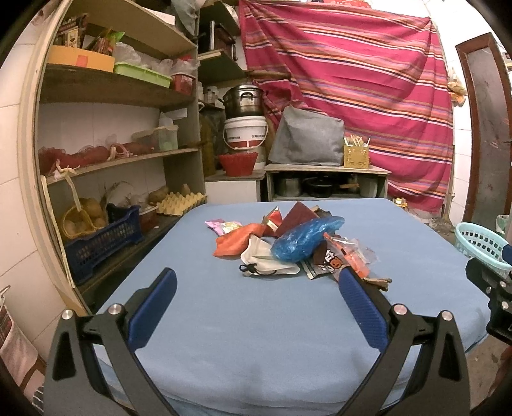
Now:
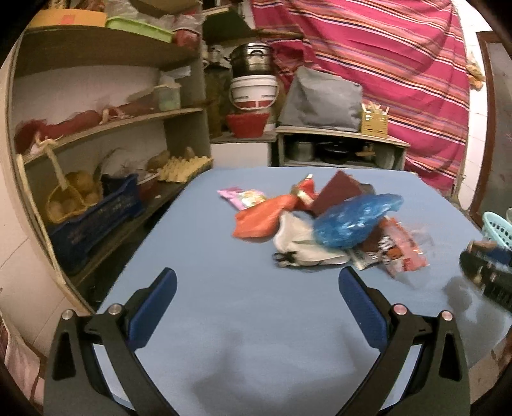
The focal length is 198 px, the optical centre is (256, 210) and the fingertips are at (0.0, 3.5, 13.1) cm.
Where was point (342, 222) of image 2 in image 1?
[290, 240]
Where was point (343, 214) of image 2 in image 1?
[292, 234]
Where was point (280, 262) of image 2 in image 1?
[244, 272]
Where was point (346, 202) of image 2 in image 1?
[299, 226]
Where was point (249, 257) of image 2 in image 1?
[223, 270]
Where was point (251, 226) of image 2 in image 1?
[226, 247]
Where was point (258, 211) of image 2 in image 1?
[232, 236]
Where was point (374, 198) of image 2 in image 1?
[318, 221]
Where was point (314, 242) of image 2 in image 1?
[272, 258]
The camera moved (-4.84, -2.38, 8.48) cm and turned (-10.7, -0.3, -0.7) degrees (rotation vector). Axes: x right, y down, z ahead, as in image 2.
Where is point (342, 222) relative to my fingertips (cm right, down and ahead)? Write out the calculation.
Match in image 1: (290, 240)
Lens distortion: too large to triangulate
Depth ≈ 21.9 cm
Right of the camera ≈ 10.2 cm
Down from the camera ≈ 1.5 cm
From the fingertips = (right, down, depth) - fingertips = (10.2, 1.5, 21.9) - (0.0, 3.5, 13.1) = (10.2, -2.0, 8.8) cm
If I closed now, would that point be between the fingertips? no
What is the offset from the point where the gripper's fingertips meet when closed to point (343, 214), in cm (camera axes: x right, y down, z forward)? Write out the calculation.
Match in image 1: (292, 234)
Lens distortion: too large to triangulate
Depth ≈ 22.6 cm
Right of the camera ≈ 10.6 cm
Down from the camera ≈ 0.5 cm
From the fingertips = (right, down, depth) - fingertips = (10.6, 0.5, 22.6) - (0.0, 3.5, 13.1) = (10.6, -3.0, 9.5) cm
If I closed now, would that point be between the fingertips? no
